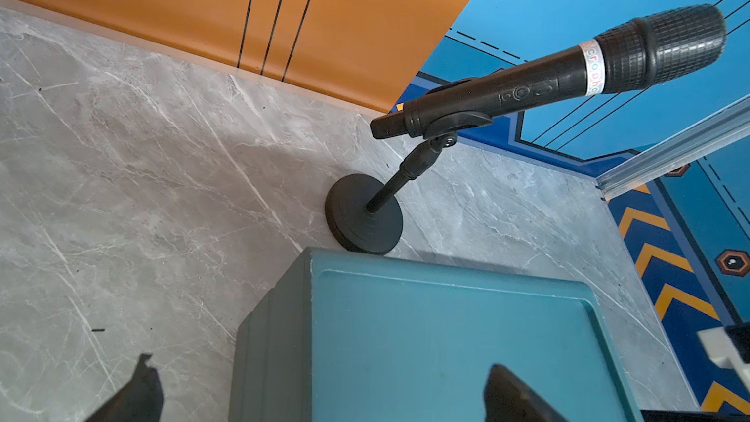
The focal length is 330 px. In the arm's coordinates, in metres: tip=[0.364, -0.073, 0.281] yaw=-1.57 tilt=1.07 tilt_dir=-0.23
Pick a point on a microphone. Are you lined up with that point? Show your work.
Microphone: at (555, 68)
Going straight down, the gripper lands at: (217, 407)
Offset right in the image: about 0.175 m
Offset up in the image: about 0.194 m
Image right, in the arm's axes = (cos(yaw), sin(yaw)) = (cos(-1.57), sin(-1.57)) = (0.001, -1.000)
Image up, in the arm's axes = (-sin(yaw), cos(yaw)) = (1.000, 0.001)
Move = offset right * image right + offset up * image up = 0.175 * (0.001, -1.000) + 0.194 * (1.000, 0.001) = (0.194, -0.175) m
Target = tip + move = (0.364, -0.073) + (0.194, -0.175) = (0.558, -0.248) m
Distance to move = sqrt(0.194^2 + (-0.175)^2) = 0.261 m
Lined up (within 0.02 m)? 0.261 >= 0.02, so no
